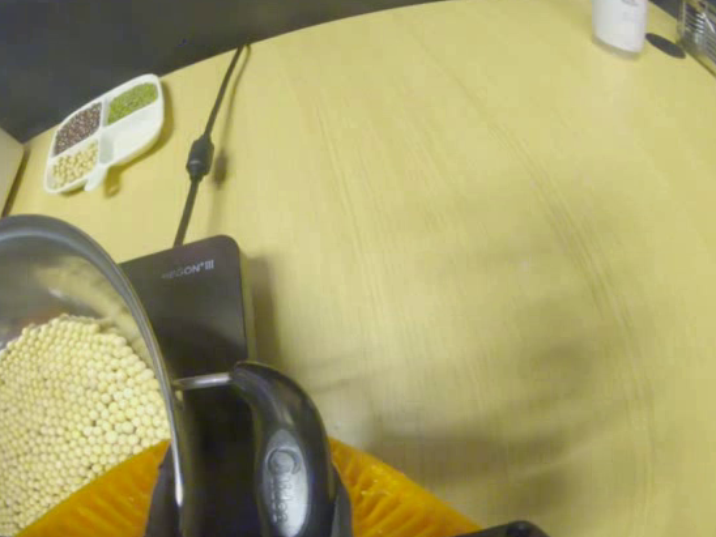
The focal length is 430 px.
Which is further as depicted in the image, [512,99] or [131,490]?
[512,99]

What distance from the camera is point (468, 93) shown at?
0.335 m

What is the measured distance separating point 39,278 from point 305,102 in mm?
288

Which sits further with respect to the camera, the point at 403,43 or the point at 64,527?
the point at 403,43

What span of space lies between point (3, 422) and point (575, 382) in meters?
0.355

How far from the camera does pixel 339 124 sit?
1.120 ft

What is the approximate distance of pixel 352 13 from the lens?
0.429m

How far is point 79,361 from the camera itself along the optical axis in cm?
19.0

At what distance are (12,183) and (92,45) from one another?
0.758ft

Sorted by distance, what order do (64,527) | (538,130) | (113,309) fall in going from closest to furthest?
(64,527) → (113,309) → (538,130)

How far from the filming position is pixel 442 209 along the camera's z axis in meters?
0.285

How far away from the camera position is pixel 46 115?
39.8 centimetres

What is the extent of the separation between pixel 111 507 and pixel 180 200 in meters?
0.303

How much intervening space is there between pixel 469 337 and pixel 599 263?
10.7cm

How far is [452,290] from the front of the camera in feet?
0.842

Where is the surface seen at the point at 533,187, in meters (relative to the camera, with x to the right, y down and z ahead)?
(0.130, -0.064, 0.281)

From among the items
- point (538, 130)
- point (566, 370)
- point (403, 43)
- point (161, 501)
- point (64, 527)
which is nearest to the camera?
point (64, 527)

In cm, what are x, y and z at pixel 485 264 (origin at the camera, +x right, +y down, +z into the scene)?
(8.2, -0.3, 26.1)

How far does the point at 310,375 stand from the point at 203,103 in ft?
1.110

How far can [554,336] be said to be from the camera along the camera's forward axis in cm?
23.1

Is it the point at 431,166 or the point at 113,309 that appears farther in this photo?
the point at 431,166

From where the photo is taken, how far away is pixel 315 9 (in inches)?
16.22

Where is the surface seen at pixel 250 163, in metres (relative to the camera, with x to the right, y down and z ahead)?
(-0.088, -0.102, 0.338)
